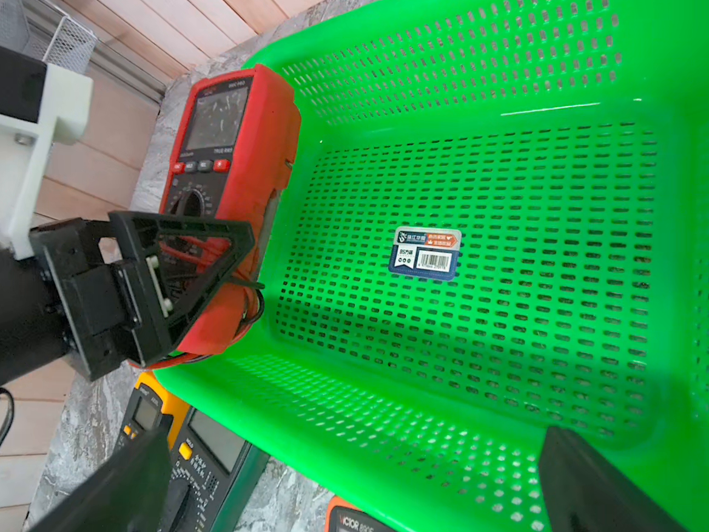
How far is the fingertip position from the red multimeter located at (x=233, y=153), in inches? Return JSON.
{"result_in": 8.0}
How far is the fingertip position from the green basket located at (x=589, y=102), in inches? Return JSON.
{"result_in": 10.2}
